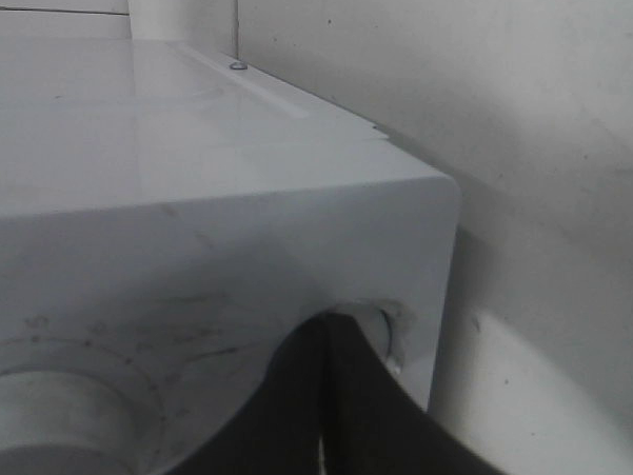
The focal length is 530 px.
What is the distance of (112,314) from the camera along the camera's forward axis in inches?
3.75

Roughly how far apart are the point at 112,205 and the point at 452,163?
3.81 inches

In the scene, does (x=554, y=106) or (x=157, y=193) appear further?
(x=554, y=106)

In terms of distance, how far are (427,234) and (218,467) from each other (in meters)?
0.072

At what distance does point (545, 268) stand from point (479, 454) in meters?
0.064

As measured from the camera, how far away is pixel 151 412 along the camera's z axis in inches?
4.22

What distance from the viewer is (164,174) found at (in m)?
0.104

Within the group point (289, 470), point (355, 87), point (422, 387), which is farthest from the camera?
point (355, 87)

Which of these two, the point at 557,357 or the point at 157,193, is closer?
the point at 157,193

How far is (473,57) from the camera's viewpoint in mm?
138

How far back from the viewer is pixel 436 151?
6.15 inches

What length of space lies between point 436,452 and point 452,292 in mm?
93

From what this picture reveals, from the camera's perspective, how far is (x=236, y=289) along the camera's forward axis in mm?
104

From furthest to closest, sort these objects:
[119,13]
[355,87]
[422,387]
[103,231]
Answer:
[119,13]
[355,87]
[422,387]
[103,231]

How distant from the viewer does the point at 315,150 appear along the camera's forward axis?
128 mm

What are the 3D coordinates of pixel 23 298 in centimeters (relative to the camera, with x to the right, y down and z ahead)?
(-4.8, 1.0, 8.8)

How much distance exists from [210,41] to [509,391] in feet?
1.084

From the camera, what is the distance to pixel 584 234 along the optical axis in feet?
0.371

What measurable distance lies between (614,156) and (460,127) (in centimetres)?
4.7

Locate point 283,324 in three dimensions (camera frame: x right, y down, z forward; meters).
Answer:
(-0.007, 0.018, 0.112)

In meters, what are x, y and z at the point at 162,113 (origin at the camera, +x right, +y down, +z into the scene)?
(-0.044, -0.035, 0.149)

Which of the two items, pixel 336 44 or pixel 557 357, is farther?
pixel 336 44

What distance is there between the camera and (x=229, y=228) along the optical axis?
0.098 metres
